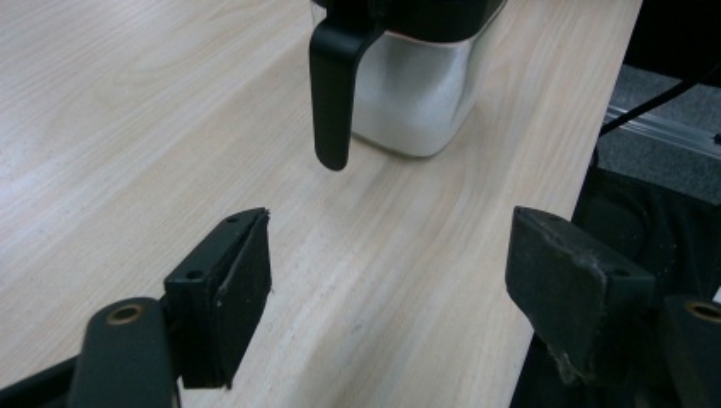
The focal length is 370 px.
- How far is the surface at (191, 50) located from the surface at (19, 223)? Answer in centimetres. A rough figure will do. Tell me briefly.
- Approximately 14 cm.
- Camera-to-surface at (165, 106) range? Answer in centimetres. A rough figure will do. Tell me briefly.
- I'd estimate 21 cm.
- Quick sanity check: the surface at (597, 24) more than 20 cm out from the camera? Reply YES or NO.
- YES.
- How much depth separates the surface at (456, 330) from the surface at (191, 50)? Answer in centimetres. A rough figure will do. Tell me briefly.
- The surface at (191, 50) is farther by 10 cm.
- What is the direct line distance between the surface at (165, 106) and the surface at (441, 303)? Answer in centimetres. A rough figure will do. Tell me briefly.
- I'd say 18 cm.
